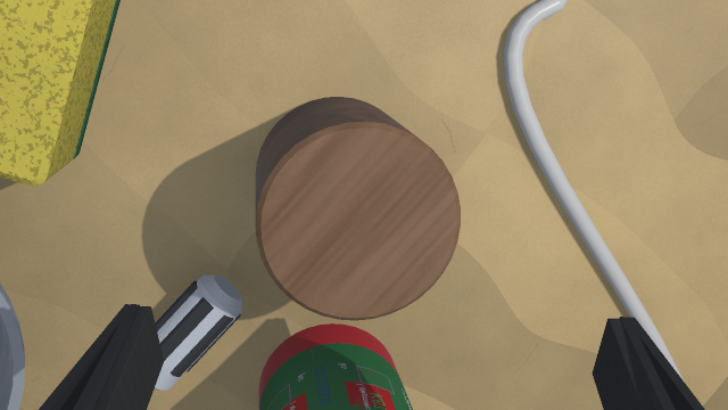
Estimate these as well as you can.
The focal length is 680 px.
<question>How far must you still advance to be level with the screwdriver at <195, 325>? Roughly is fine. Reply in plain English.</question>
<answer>The approach-axis offset between the TCP and the screwdriver at <195, 325> is 2in.</answer>
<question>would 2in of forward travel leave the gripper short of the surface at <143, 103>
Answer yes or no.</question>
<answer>Yes</answer>
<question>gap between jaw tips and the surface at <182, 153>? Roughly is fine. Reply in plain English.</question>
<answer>From the end effector fingertips to the surface at <182, 153> it is 4in.</answer>
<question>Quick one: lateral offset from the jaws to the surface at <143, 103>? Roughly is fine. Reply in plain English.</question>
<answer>To line the gripper up with the surface at <143, 103>, it needs to move 3in left.</answer>
